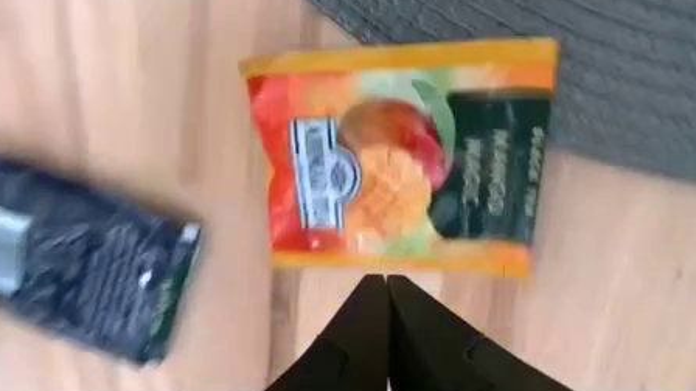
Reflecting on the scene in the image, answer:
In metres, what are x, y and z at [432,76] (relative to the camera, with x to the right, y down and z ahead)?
(0.021, -0.029, 0.126)

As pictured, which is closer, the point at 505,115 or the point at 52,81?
the point at 505,115

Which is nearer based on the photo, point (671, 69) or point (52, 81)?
point (671, 69)

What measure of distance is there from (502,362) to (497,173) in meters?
0.072

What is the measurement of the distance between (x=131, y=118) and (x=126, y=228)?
0.034 m

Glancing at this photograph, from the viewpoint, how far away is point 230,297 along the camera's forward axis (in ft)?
0.545

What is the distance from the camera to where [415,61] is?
126 millimetres

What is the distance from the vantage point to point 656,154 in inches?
4.98

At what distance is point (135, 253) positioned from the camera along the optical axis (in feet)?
0.517

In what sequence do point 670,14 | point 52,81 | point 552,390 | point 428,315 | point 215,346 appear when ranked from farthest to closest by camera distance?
point 215,346
point 52,81
point 670,14
point 428,315
point 552,390

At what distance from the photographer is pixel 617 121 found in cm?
12.5

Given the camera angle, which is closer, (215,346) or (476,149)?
(476,149)

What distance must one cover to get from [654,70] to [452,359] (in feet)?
0.307

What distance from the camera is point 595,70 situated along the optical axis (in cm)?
12.3

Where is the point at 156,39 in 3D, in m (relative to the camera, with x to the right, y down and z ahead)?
(-0.053, -0.043, 0.140)

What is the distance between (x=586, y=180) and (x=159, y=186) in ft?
0.407

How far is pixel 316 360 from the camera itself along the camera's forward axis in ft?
0.220

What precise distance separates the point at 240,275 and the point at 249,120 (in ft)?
0.169

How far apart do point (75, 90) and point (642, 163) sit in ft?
0.521

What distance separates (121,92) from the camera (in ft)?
0.481

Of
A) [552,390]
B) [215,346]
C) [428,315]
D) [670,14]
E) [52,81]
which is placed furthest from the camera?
[215,346]

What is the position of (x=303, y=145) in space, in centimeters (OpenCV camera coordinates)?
(-1.2, -1.3, 13.4)

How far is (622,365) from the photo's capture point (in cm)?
15.2
